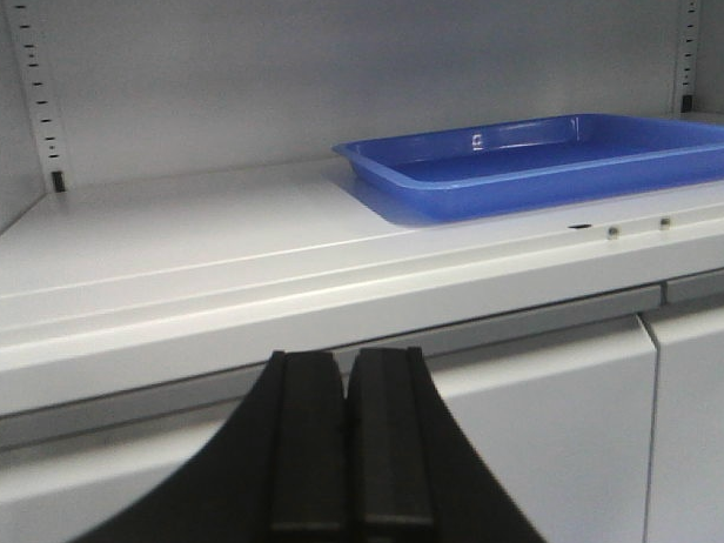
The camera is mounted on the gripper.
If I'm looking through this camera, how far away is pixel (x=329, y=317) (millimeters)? 324 mm, roughly.
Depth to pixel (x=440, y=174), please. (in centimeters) Estimated at 58.0 cm.
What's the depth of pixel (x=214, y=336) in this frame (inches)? Looks like 12.3 in.
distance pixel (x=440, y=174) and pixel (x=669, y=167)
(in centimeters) Looks like 20.3 cm.
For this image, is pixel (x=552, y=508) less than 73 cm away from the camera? yes
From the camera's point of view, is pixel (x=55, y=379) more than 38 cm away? no
